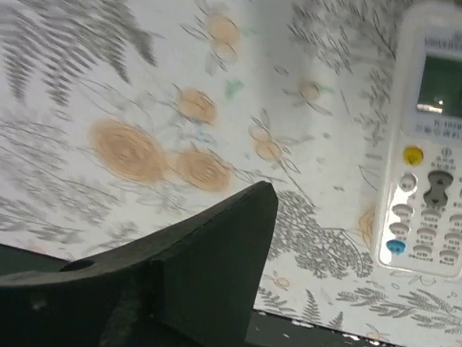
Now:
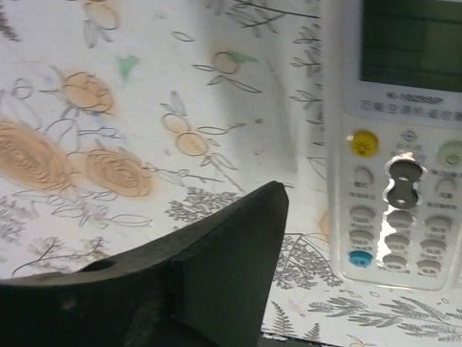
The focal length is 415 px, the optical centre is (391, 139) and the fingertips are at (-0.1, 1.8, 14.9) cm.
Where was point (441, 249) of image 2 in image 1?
[460, 240]
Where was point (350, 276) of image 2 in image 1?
[385, 262]
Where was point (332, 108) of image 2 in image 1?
[394, 129]
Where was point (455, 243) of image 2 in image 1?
out of view
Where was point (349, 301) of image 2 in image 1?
[373, 292]
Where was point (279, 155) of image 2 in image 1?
[336, 163]
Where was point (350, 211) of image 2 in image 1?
[394, 207]
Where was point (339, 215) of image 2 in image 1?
[385, 209]
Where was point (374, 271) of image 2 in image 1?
[405, 259]
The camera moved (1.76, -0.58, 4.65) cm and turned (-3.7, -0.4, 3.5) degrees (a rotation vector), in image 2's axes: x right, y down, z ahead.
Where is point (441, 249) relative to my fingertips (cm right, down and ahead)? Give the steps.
Same point in image 1: (460, 240)
Lens distortion: small
With the camera's turn undone = (460, 240) rotated by (3.7, 0.4, -3.5) degrees = (467, 208)
Shift in y = 208 - 249 = -41 px
Pixels from centre = 208 - 139 = 69 px
Depth = (focal length * move down - pixels from centre * move ahead) / shift = (415 * (-0.58) - 69 * 4.65) / (-41) = (-240.7 - 320.85) / (-41) = -561.55 / (-41) = 13.7 cm
Right of the camera = (x - centre x) * depth / focal length = (441 - 391) * 13.7 / 415 = 1.7 cm
Down from the camera = (y - centre y) * depth / focal length = (249 - 139) * 13.7 / 415 = 3.6 cm
From the fingertips = (right, down, depth) - fingertips = (1.7, 3.6, 13.7) - (-0.1, 1.8, 14.9) = (1.8, 1.8, -1.2) cm
Between the fingers? yes
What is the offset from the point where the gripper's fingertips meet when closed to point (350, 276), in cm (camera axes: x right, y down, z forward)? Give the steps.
Same point in image 1: (385, 262)
Lens distortion: small
With the camera's turn undone = (385, 262) rotated by (3.7, 0.4, -3.5) degrees = (395, 233)
Shift in x = 395 - 350 = 45 px
Pixels from centre = 395 - 391 = 4 px
Depth = (focal length * move right - pixels from centre * move ahead) / shift = (415 * 1.76 - 4 * 4.65) / 45 = (730.4 - 18.6) / 45 = 711.8 / 45 = 15.8 cm
Right of the camera = (x - centre x) * depth / focal length = (350 - 391) * 15.8 / 415 = -1.6 cm
Down from the camera = (y - centre y) * depth / focal length = (276 - 139) * 15.8 / 415 = 5.2 cm
From the fingertips = (right, down, depth) - fingertips = (-1.6, 5.2, 15.8) - (-0.1, 1.8, 14.9) = (-1.5, 3.4, 0.9) cm
Between the fingers? no
